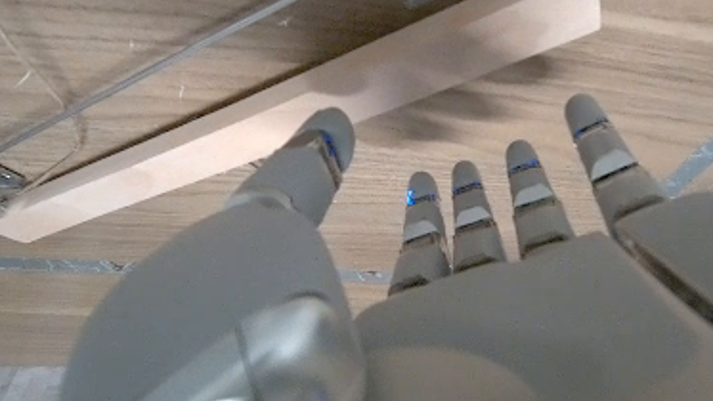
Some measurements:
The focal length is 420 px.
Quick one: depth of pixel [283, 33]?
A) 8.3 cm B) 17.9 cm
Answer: B)
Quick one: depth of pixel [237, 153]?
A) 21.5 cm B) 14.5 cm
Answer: A)
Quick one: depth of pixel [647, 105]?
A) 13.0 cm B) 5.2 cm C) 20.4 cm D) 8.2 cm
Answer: C)
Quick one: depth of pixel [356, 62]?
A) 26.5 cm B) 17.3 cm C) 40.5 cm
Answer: B)
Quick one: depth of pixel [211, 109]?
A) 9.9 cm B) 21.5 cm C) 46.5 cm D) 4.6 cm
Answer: B)
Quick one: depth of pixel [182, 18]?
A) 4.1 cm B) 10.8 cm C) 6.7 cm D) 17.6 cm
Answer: D)
